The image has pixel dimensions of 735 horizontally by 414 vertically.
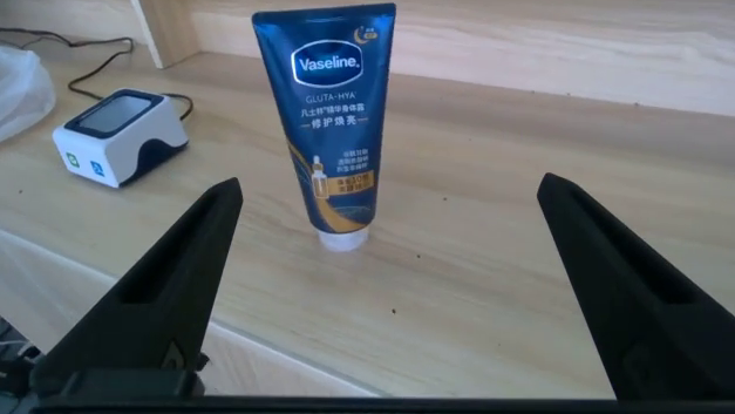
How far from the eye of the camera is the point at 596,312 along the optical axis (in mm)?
93

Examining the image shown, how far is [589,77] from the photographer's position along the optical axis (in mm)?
546

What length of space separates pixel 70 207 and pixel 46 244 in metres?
0.060

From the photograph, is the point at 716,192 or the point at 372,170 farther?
the point at 716,192

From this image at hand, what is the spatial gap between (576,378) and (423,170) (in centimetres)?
25.7

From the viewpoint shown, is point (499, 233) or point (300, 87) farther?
point (499, 233)

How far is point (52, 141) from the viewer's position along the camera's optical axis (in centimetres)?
54.5

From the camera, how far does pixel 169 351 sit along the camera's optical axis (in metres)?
0.074

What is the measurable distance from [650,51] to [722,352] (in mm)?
580

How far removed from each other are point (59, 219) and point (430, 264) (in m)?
0.395

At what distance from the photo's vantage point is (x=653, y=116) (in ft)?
1.721

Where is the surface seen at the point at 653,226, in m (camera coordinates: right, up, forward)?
(0.279, -0.019, 0.374)

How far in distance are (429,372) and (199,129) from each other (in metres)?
0.463

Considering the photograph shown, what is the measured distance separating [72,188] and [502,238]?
491mm

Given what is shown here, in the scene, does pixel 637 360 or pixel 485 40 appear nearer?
pixel 637 360

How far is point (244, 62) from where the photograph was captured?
0.752 metres

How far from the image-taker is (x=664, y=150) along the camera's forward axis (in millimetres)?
465

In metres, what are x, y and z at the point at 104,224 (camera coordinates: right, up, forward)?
(-0.276, -0.019, 0.400)

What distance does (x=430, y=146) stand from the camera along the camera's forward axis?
491mm

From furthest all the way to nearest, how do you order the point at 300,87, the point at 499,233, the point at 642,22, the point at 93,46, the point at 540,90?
the point at 93,46 → the point at 540,90 → the point at 642,22 → the point at 499,233 → the point at 300,87

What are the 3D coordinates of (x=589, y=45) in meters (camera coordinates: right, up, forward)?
(0.301, 0.220, 0.520)

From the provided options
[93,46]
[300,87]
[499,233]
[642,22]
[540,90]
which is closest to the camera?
[300,87]

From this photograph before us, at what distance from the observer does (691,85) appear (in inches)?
20.01
